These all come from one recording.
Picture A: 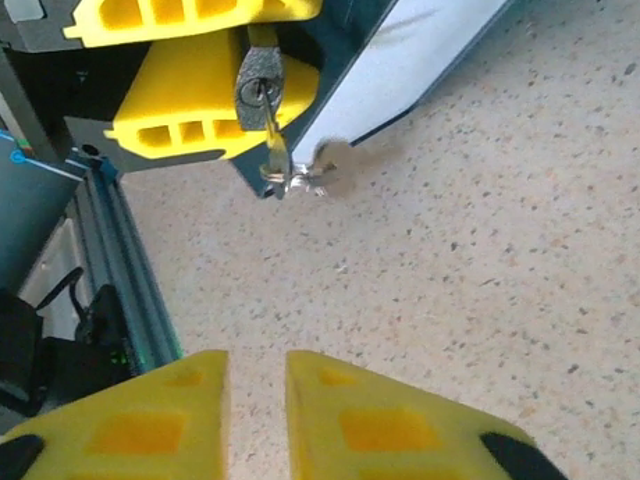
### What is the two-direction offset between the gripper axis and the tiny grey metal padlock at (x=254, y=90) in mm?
1 left, then 28 up

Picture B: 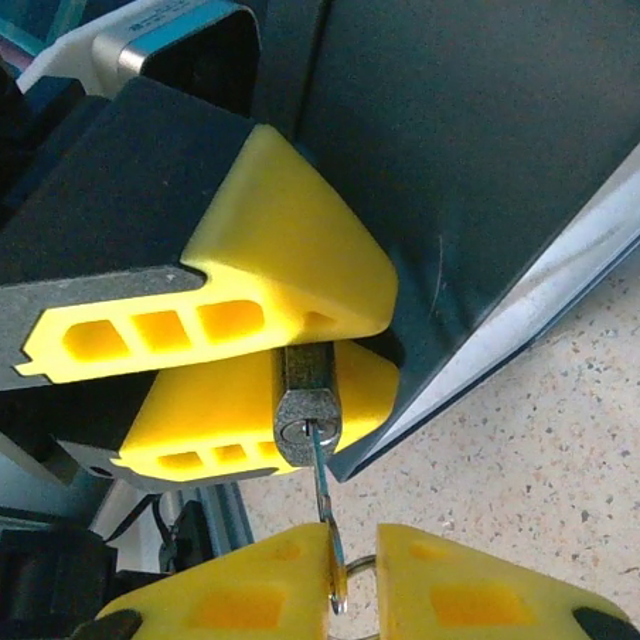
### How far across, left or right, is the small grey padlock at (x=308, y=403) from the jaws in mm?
8 left

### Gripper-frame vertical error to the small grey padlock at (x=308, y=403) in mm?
18 up

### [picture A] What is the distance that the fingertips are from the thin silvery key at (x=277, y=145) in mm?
76

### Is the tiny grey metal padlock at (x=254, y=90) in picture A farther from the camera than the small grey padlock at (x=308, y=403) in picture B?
yes

